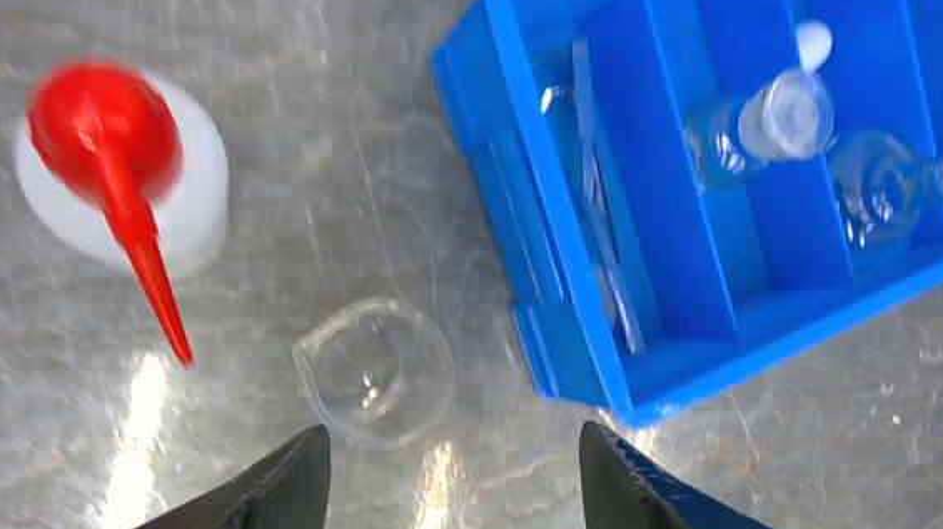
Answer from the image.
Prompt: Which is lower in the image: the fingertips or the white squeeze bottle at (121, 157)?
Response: In the image, the fingertips appear lower than the white squeeze bottle at (121, 157).

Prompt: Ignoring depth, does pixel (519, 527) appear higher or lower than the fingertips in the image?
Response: In the image, pixel (519, 527) appears lower than the fingertips.

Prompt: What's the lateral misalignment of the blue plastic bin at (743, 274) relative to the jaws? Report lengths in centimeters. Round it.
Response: Approximately 17 centimeters right.

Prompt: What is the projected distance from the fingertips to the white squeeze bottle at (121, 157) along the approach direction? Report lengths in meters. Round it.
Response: About 0.05 meters.

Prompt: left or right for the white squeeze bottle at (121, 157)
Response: Left, as far as I can tell.

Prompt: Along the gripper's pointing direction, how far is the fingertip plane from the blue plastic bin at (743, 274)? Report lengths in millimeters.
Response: I'd say 206 millimeters.

